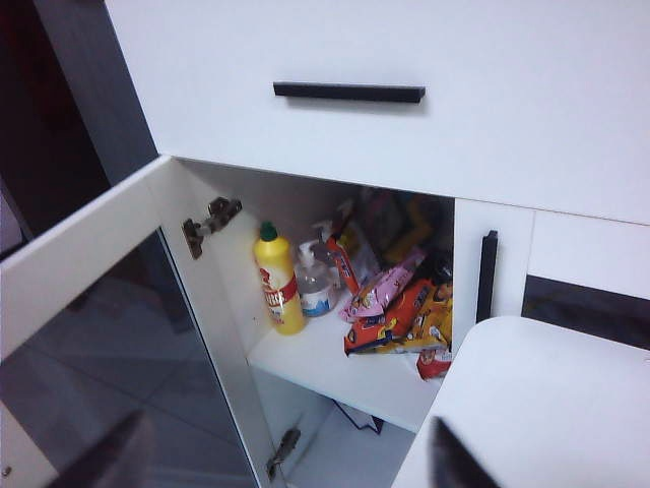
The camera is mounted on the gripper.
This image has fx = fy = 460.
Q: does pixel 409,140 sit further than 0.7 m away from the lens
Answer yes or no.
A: no
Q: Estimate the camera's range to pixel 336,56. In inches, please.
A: 16.0 in
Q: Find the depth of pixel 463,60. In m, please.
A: 0.356 m
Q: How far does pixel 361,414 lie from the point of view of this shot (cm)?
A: 116.9 cm
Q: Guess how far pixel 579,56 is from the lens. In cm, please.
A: 31.6 cm
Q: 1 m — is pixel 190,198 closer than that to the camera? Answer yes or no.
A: yes
